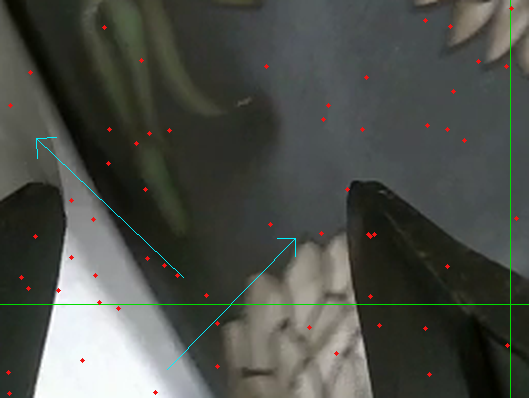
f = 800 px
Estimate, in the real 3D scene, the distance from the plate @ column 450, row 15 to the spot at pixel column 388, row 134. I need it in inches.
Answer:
1.1 inches.
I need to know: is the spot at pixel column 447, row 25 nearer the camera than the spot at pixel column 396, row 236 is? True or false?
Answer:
False.
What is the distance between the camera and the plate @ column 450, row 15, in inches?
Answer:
6.5 inches.
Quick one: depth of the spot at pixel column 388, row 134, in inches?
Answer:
6.9 inches.
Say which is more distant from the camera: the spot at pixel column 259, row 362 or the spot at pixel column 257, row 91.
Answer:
The spot at pixel column 259, row 362.
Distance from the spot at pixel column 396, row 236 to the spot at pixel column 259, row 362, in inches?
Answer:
2.8 inches.
